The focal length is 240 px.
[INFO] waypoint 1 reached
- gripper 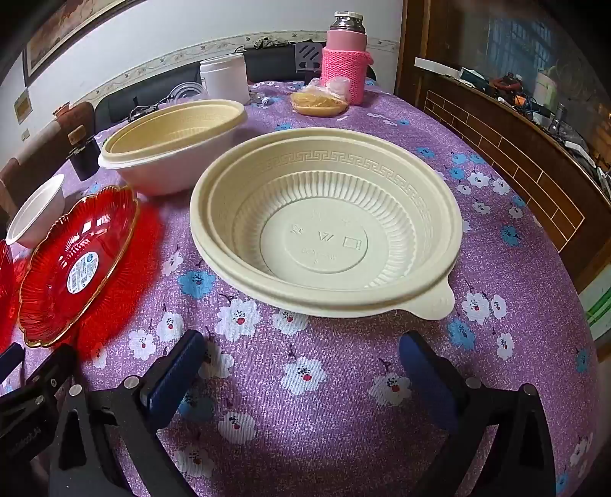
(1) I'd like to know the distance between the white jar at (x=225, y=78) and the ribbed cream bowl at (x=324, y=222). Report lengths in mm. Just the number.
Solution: 341
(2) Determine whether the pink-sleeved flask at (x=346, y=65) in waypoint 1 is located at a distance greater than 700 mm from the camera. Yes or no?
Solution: No
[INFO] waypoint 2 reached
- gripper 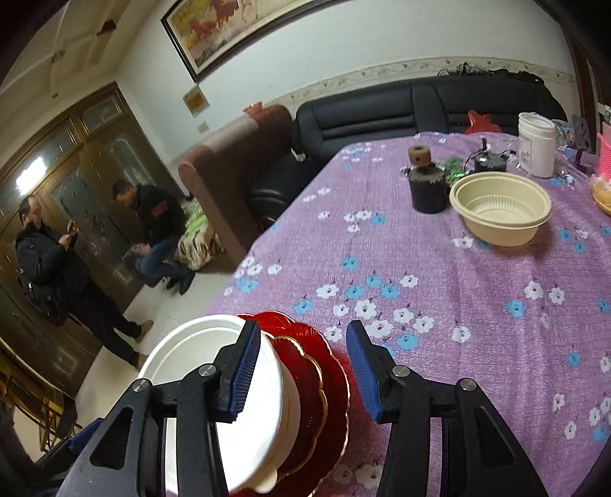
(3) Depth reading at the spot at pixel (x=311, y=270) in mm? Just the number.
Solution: 309
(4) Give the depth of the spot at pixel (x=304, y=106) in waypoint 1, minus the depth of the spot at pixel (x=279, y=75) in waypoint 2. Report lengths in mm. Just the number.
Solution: -1047
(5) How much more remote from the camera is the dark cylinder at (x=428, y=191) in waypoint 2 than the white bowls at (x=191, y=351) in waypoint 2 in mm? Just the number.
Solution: 89
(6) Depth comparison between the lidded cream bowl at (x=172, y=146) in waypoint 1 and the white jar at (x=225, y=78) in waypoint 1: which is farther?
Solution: white jar
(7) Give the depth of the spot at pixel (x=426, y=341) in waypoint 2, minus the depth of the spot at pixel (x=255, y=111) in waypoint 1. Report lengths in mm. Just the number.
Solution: -124
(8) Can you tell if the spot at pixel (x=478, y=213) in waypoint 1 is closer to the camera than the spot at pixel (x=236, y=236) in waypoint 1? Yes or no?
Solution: No
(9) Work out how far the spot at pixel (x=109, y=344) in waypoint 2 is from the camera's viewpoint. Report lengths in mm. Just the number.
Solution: 1186
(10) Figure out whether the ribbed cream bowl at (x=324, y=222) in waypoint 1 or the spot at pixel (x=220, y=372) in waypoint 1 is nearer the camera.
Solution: spot at pixel (x=220, y=372) in waypoint 1
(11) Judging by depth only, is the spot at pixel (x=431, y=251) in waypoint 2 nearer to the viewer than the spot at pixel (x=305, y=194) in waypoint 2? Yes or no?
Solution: Yes
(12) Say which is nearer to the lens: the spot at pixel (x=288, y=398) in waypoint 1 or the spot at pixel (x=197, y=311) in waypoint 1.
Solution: spot at pixel (x=288, y=398) in waypoint 1
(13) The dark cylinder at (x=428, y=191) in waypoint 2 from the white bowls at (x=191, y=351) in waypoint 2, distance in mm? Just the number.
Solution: 338
